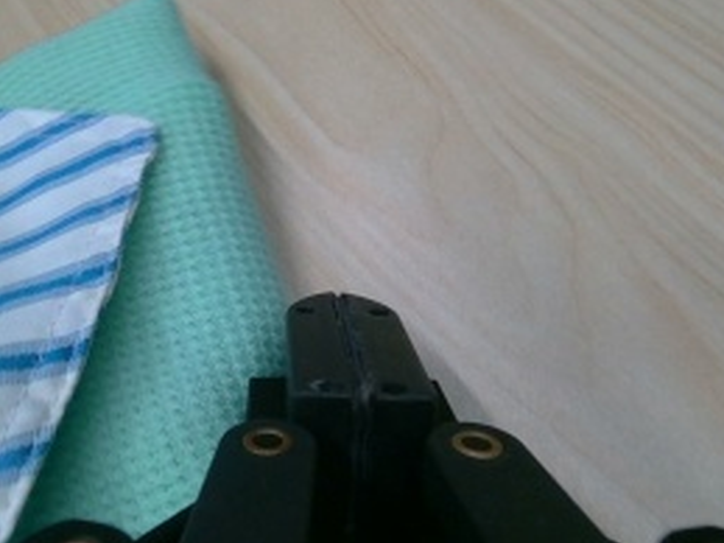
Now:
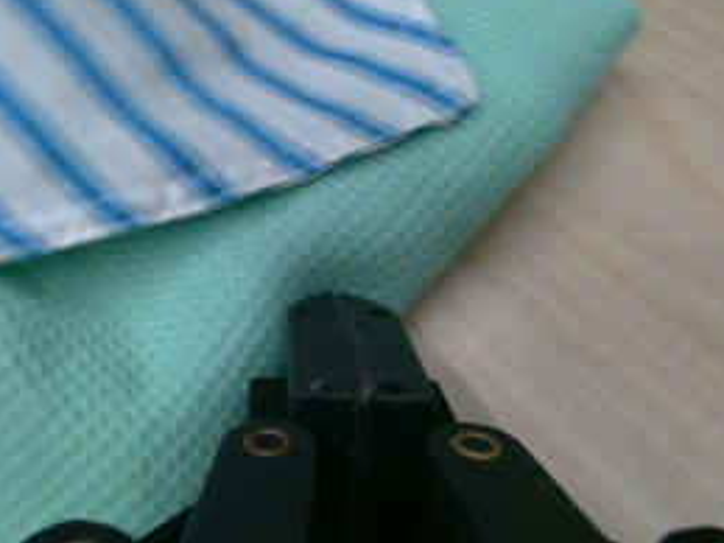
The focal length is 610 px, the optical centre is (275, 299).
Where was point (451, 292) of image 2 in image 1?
out of view
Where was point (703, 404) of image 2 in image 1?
out of view
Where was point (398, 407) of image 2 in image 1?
on the gripper
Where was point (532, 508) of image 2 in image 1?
on the gripper
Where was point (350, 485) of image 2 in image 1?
on the gripper
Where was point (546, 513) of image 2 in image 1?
on the gripper
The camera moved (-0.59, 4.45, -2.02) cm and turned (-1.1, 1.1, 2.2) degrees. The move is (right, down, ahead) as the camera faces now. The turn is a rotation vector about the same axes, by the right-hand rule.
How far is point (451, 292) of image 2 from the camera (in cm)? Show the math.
Match in image 1: out of view, so can't triangulate
Depth ≈ 11.9 cm
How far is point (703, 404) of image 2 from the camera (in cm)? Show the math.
Match in image 1: out of view, so can't triangulate
Depth ≈ 10.5 cm
